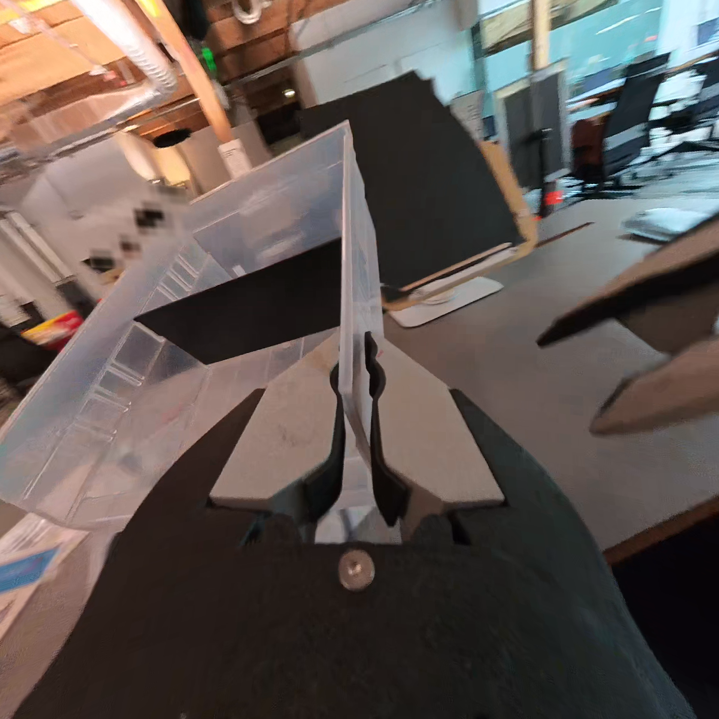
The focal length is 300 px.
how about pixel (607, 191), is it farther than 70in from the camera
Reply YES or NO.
YES
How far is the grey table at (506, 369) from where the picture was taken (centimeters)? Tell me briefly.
The grey table at (506, 369) lies at roughly 43.9cm from the camera.
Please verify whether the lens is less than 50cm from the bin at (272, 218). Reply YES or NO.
YES
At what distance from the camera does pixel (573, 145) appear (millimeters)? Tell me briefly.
Relative to the camera, pixel (573, 145) sits at a depth of 2385mm.
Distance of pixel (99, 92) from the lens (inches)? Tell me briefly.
In camera coordinates, pixel (99, 92) has a depth of 162.9in.
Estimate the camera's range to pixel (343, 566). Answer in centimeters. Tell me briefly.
The camera sees pixel (343, 566) at a depth of 5.1cm.
